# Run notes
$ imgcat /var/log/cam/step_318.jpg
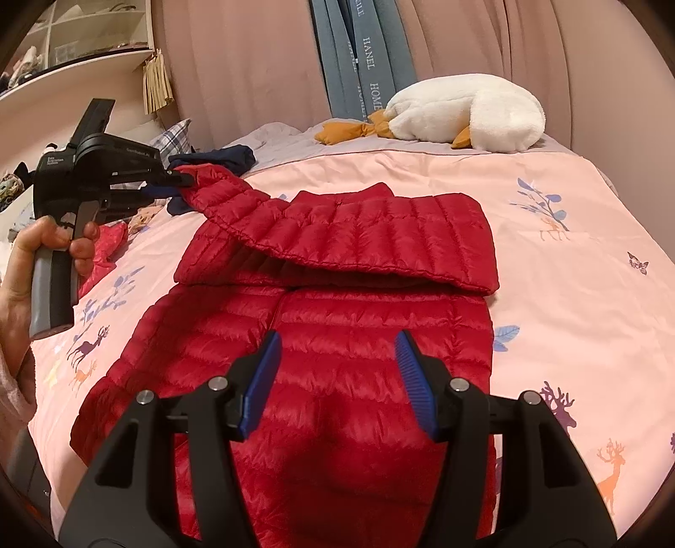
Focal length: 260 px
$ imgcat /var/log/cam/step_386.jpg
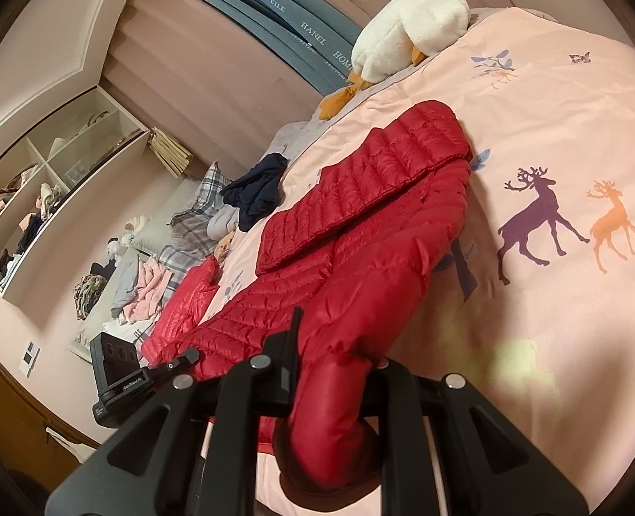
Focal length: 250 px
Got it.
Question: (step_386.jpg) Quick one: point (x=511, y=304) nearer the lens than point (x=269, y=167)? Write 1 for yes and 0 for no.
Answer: 1

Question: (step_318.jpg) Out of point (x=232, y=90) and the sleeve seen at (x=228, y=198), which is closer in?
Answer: sleeve seen at (x=228, y=198)

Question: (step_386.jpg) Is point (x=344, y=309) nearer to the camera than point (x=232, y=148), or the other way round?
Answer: point (x=344, y=309)

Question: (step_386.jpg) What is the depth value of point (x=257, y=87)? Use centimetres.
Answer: 121.4

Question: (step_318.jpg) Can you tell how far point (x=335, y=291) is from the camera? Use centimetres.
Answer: 25.8

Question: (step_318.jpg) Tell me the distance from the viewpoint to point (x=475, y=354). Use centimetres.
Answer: 16.8

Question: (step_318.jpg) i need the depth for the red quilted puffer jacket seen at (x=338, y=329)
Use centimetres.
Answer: 21.5

